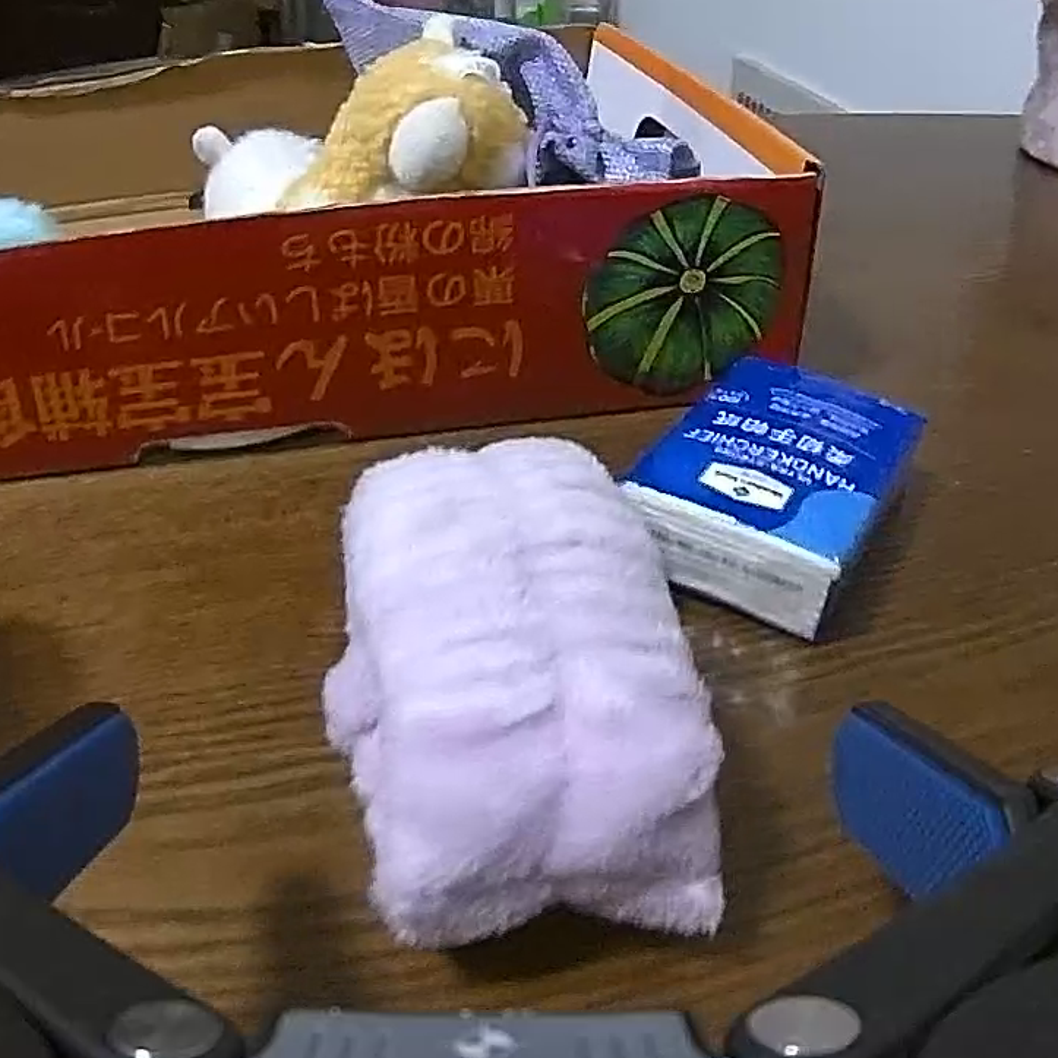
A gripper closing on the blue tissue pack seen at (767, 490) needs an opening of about 5 cm.
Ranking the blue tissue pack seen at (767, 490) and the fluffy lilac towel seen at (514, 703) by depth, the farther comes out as the blue tissue pack.
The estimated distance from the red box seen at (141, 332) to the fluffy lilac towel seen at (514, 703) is 17 cm.
